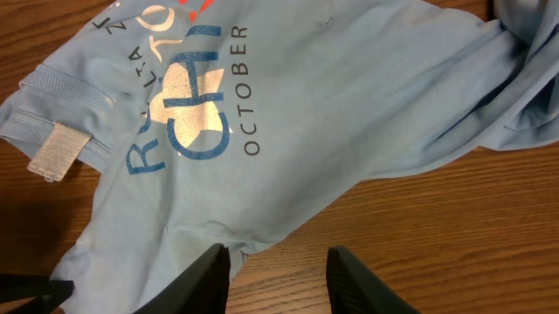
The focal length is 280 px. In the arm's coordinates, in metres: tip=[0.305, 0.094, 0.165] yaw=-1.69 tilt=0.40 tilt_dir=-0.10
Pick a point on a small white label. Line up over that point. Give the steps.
Small white label: pixel (66, 140)
Spot straight below the gripper: (279, 187)
Gap right in the image ≈ -0.201 m
Gap up in the image ≈ 0.043 m
Image right, in the arm's axes = (cos(yaw), sin(yaw)) = (cos(-1.69), sin(-1.69)) = (-0.119, -0.993)
Image up, in the arm's axes = (-sin(yaw), cos(yaw)) = (0.993, -0.119)
Move = gap right * image right + gap up * image up = -0.201 * (-0.119, -0.993) + 0.043 * (0.993, -0.119) = (0.067, 0.194) m
Target = tip + move = (0.305, 0.094) + (0.067, 0.194) = (0.372, 0.288) m
Length of the move = sqrt(0.067^2 + 0.194^2) = 0.205 m
Lined up before the move (within 0.02 m)? 0.205 >= 0.02, so no
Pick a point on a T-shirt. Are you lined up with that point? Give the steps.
T-shirt: pixel (251, 103)
Spot straight below the gripper: (279, 187)
Gap right in the image ≈ -0.028 m
Gap up in the image ≈ 0.079 m
Image right, in the arm's axes = (cos(yaw), sin(yaw)) = (cos(-1.69), sin(-1.69)) = (-0.119, -0.993)
Image up, in the arm's axes = (-sin(yaw), cos(yaw)) = (0.993, -0.119)
Move = gap right * image right + gap up * image up = -0.028 * (-0.119, -0.993) + 0.079 * (0.993, -0.119) = (0.082, 0.018) m
Target = tip + move = (0.305, 0.094) + (0.082, 0.018) = (0.387, 0.112) m
Length of the move = sqrt(0.082^2 + 0.018^2) = 0.084 m
Lined up (within 0.02 m)? 0.084 >= 0.02, so no
